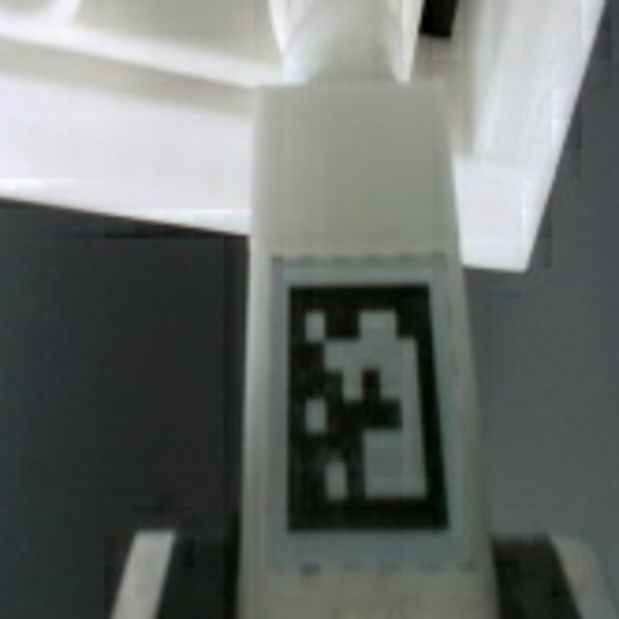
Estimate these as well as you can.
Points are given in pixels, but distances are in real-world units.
What's the length of the vector from the spot at pixel (609, 494) to the spot at pixel (471, 117)? Tell me briefly.
Close to 149 mm.

What is the true 3D distance from the spot at pixel (24, 594) to the spot at pixel (542, 374)? Tell me briefly.
Just about 222 mm.

does the camera sit more than 100 mm from the spot at pixel (192, 397)
Yes or no?
Yes

Please report the distance between the lens and the spot at pixel (24, 594). Tell me briefly.
Estimated at 264 mm.

What's the z-distance of the spot at pixel (542, 374) from the camera? Tell me briefly.
Approximately 213 mm.

How much distance separates the camera from the spot at pixel (460, 31)? Answer in a sentence.
I'd say 149 mm.

Find the depth of the spot at pixel (192, 281). Tell me briefly.
About 192 mm from the camera.

